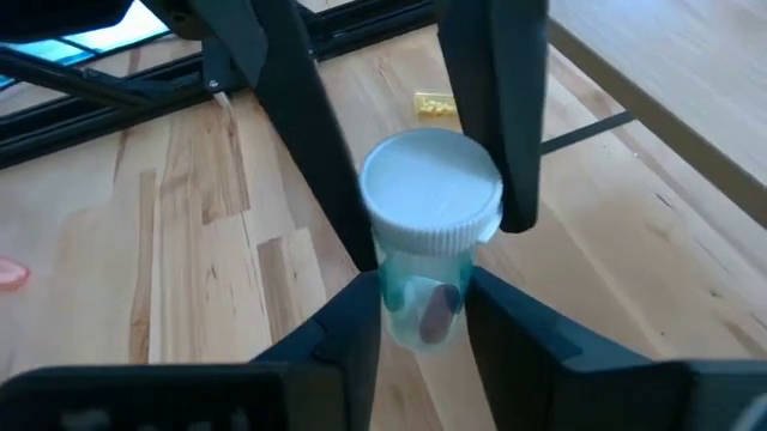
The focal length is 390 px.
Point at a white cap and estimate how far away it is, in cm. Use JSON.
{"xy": [429, 177], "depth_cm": 7.7}
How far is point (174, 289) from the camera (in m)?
0.300
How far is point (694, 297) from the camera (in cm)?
24.2
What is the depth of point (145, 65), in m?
0.499
